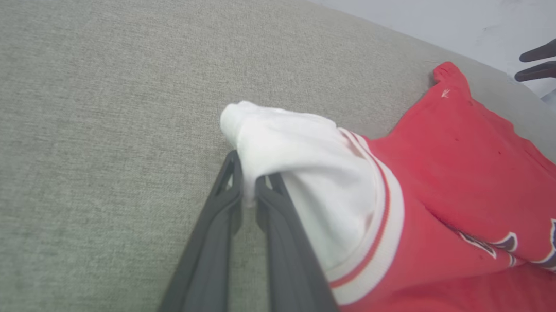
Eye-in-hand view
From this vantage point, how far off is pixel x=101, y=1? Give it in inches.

7.5 in

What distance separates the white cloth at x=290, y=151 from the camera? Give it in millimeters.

92 mm

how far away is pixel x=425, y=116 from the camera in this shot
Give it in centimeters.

24.7 cm

